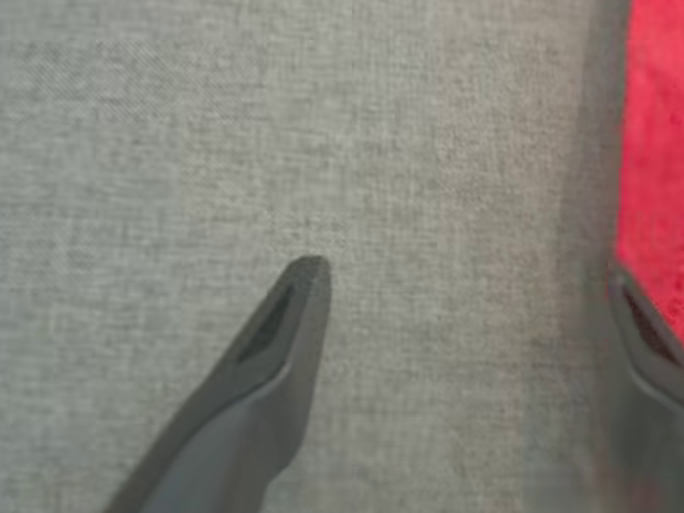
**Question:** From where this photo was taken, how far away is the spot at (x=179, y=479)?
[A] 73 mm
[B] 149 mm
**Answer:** A

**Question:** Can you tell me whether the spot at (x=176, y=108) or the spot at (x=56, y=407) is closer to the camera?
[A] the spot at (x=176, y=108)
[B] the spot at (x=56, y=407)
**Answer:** B

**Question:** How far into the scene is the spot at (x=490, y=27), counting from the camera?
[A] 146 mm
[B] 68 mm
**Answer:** A

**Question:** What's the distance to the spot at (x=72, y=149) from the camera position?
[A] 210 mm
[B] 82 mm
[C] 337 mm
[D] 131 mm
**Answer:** D

